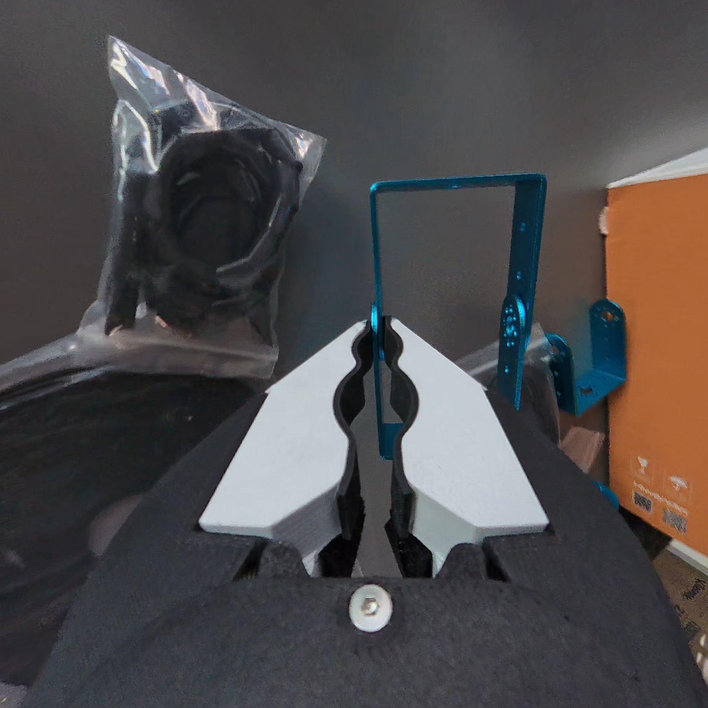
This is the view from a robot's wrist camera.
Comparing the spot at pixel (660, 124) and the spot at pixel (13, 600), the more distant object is the spot at pixel (660, 124).
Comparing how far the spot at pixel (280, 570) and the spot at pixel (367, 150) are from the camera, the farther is the spot at pixel (367, 150).
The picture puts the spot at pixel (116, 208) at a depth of 0.12 m.
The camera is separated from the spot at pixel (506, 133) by 0.19 m.
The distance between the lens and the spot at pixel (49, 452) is 0.15 m.
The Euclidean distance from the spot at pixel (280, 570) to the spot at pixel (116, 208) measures 0.12 m.
